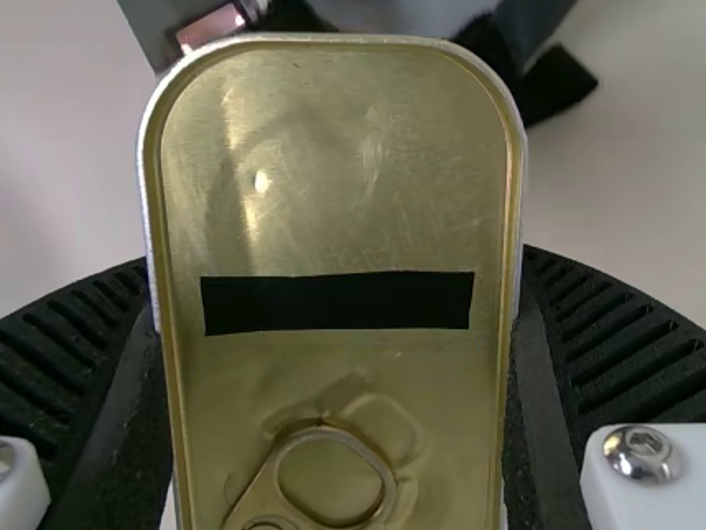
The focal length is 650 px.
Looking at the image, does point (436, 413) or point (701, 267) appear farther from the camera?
point (701, 267)

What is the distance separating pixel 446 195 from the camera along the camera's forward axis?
0.092 m

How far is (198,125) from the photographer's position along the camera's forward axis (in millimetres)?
89

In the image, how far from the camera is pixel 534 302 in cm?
9.7

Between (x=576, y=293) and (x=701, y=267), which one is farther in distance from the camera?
(x=701, y=267)

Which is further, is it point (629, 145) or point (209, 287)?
point (629, 145)

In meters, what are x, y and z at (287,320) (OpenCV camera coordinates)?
(-0.010, 0.008, 0.097)

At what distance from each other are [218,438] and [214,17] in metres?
0.244

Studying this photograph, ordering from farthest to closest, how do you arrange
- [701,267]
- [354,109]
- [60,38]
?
[60,38] → [701,267] → [354,109]

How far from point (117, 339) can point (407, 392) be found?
43 millimetres

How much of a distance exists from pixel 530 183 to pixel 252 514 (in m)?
0.205

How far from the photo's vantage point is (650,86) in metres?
0.275

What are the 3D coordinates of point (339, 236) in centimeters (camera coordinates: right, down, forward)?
(-0.2, -0.4, 9.4)

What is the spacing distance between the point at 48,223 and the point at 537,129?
0.725 feet

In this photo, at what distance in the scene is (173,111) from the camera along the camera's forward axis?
0.089 m

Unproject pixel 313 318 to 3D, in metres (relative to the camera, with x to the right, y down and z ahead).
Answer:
(-0.006, 0.008, 0.097)

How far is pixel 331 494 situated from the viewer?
0.104 metres

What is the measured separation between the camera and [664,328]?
3.46 inches

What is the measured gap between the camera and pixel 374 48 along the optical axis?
0.086 meters

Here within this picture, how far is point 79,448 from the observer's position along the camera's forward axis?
0.251ft

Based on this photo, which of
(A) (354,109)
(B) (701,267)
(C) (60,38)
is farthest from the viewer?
(C) (60,38)

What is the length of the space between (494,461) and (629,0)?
0.261 m

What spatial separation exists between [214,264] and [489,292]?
40 millimetres
